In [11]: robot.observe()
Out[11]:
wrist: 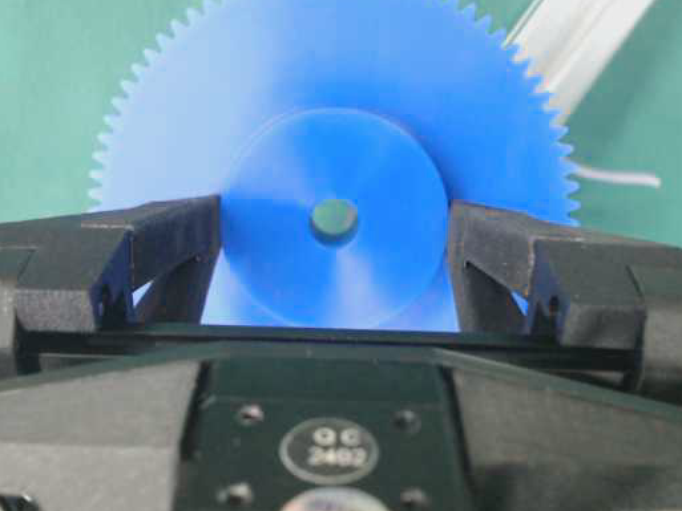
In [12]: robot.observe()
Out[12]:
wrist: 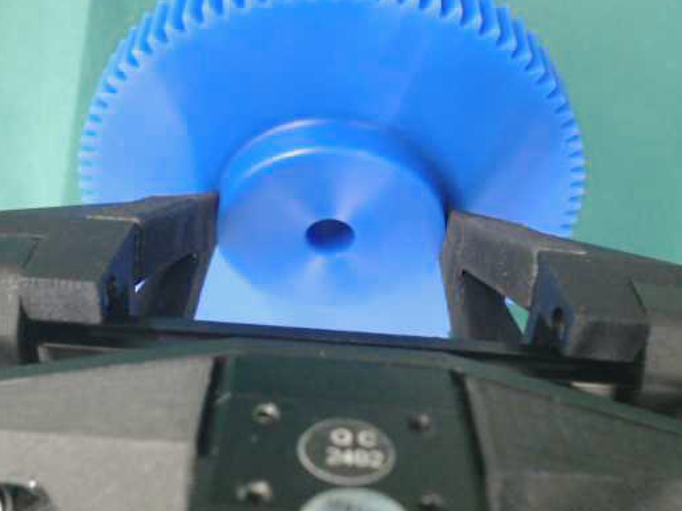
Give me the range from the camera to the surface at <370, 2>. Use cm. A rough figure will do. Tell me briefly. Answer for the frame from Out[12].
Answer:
Somewhere near 17 cm.
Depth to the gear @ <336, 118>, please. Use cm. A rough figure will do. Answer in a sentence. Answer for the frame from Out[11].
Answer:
The camera is 17 cm from the gear @ <336, 118>.
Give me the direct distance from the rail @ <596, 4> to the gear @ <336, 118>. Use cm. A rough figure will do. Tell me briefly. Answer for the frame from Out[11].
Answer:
About 17 cm.
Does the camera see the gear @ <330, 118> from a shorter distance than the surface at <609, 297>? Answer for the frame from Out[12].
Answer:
No.
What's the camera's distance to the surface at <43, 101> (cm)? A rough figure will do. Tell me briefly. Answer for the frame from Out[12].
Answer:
Close to 28 cm.
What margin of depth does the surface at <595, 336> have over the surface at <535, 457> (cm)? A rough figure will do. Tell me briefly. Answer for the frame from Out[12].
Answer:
Looks like 3 cm.
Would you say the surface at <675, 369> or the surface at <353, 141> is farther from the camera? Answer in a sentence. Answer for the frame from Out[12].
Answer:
The surface at <353, 141>, it's more distant.
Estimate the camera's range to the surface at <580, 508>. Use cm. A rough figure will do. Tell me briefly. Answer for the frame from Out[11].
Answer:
Roughly 9 cm from the viewpoint.
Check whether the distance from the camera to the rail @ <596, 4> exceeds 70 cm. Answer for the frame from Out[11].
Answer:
No.
